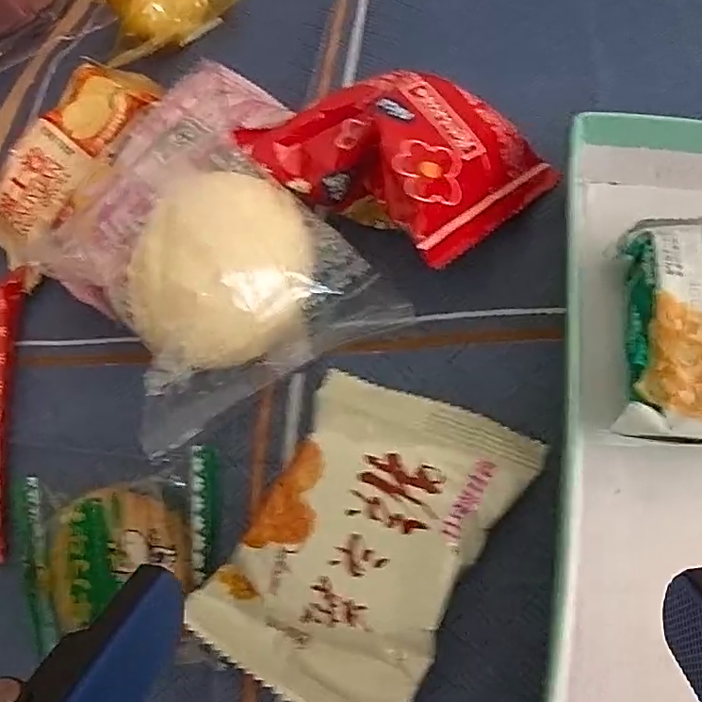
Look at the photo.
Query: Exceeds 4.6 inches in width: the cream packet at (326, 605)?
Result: No.
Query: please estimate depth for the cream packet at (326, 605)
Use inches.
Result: 5.3 inches.
